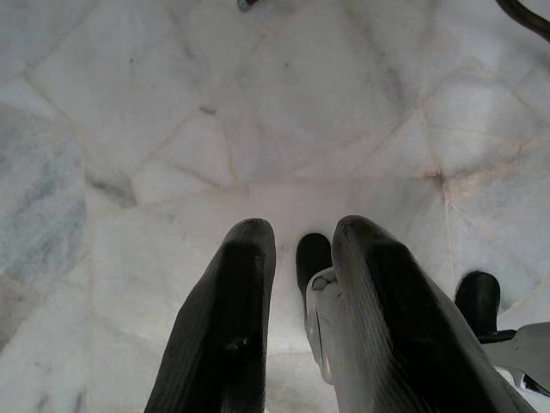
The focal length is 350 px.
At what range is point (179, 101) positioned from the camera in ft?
2.307

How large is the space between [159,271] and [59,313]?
21.7 centimetres

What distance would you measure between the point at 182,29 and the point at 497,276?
2.599 feet

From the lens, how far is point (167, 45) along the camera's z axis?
28.15 inches

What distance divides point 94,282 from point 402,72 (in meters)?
0.741

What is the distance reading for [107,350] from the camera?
0.669 metres

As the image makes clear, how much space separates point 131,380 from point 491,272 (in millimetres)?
716

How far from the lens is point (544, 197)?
64.8cm

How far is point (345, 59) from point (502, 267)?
0.500 meters

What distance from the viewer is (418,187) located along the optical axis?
65.9cm

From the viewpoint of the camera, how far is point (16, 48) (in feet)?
2.499

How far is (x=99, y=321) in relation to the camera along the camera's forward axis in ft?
2.213

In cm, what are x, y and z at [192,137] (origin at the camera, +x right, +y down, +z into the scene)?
(-17.2, -13.8, 69.6)

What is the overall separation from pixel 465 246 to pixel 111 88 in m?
0.776

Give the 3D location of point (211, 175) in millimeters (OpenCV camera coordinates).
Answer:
(-130, -61, 687)

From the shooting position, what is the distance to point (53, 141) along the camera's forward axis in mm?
712

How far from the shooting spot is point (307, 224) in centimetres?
66.6

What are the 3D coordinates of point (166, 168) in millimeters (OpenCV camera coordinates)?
(-223, -75, 694)
